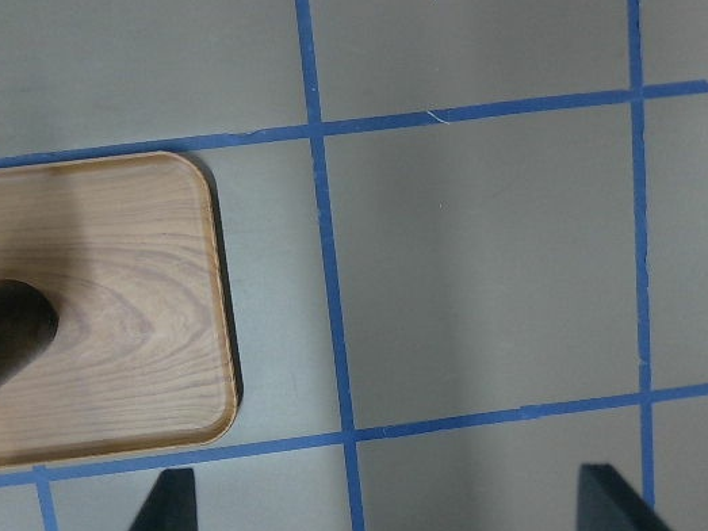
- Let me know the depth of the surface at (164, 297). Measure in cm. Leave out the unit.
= 47.1
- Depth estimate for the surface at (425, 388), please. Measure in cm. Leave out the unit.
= 50.2
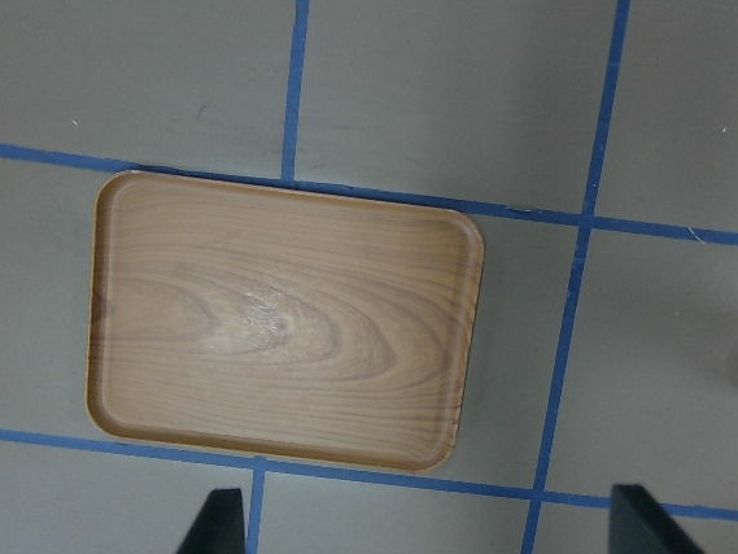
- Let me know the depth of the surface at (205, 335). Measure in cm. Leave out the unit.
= 50.3
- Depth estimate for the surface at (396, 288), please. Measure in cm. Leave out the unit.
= 49.6
